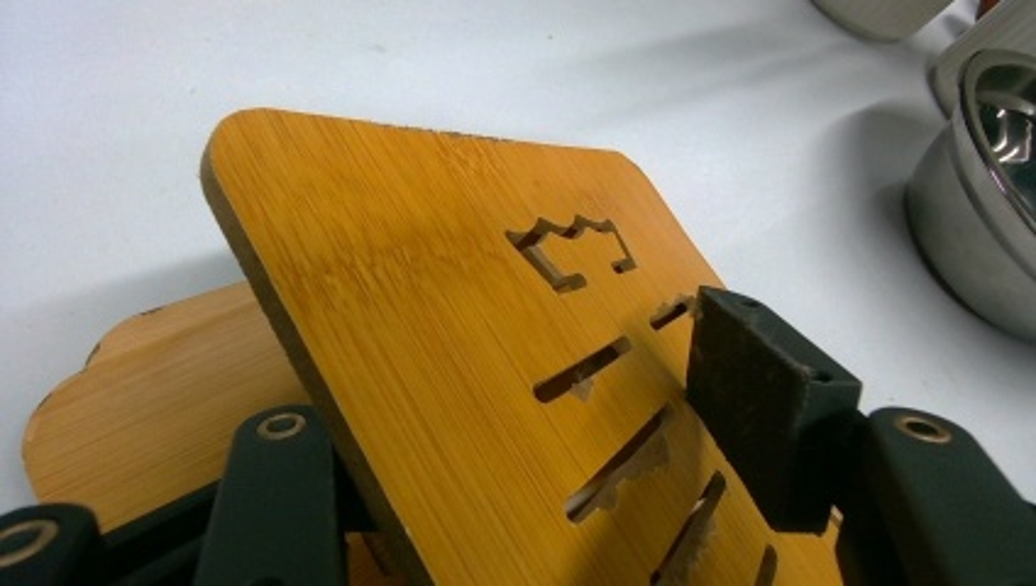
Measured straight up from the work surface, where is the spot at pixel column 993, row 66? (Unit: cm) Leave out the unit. 4.4
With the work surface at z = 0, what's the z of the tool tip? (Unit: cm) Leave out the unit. 3.0
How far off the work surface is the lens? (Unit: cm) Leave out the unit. 12.7
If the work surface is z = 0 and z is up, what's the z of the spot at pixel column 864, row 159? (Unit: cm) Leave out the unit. 0.0
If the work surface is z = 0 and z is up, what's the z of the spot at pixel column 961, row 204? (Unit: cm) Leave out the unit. 2.8
